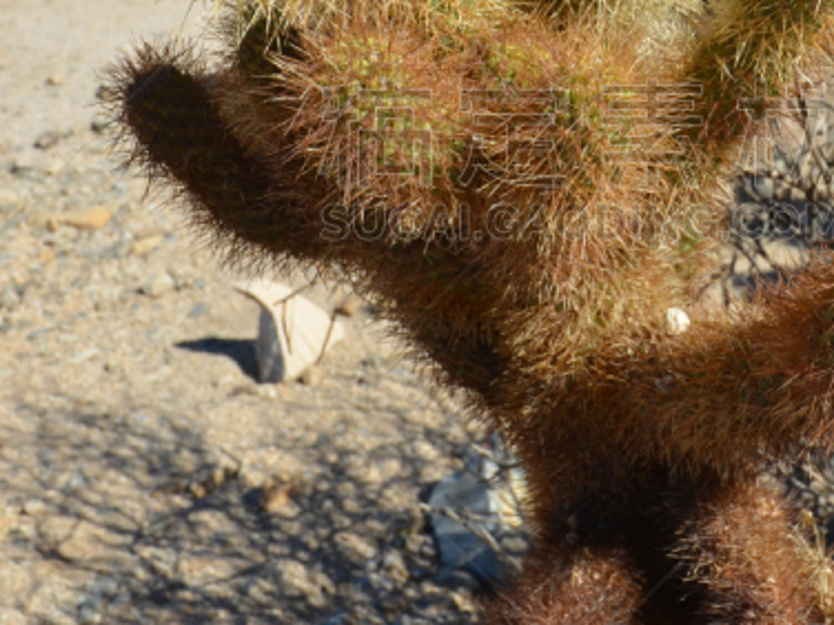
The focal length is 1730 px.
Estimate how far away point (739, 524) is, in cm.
75.1
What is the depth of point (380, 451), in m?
1.068
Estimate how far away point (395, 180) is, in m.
0.679
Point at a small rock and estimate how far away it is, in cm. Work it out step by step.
Location: (289, 331)
Edge pixels: (262, 278), (307, 366)
Span in the image = √((307 − 262)² + (366 − 278)²) = 99 px
Actual span ≈ 6.5 cm
Distance from the camera = focal length × actual span ÷ span in the image = 1730 × 6.5 ÷ 99 = 113.6 cm
